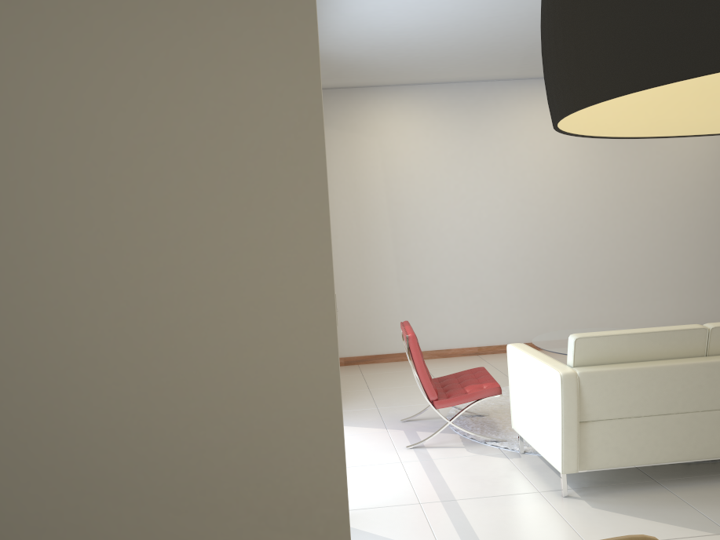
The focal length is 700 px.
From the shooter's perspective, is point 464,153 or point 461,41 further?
point 464,153

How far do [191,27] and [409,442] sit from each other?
3795 mm

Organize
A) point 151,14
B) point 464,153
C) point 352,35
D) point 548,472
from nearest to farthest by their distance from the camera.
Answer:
point 151,14, point 548,472, point 352,35, point 464,153

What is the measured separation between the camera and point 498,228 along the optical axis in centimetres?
814

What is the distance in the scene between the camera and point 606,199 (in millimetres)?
8231

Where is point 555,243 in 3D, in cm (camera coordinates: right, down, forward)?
(230, -31, 821)

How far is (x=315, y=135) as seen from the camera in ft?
6.95

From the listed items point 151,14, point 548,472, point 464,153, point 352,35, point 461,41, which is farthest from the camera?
point 464,153

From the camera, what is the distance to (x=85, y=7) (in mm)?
2031

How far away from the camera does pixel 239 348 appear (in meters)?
2.14

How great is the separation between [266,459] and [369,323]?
5.91 meters

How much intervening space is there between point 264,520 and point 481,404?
13.4 feet

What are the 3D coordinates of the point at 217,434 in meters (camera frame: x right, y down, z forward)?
(-0.43, 0.50, 2.15)

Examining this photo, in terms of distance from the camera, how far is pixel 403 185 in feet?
26.3

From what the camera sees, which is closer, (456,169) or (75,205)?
(75,205)

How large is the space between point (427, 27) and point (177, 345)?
4280 millimetres

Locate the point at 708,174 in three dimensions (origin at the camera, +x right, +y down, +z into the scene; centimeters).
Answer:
(417, -114, 833)

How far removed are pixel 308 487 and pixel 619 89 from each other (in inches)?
73.2

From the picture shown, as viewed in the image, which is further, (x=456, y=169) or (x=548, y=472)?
(x=456, y=169)

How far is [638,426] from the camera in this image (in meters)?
3.95

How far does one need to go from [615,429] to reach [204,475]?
262 centimetres

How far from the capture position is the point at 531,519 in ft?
12.4

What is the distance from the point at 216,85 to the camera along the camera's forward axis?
6.83 ft
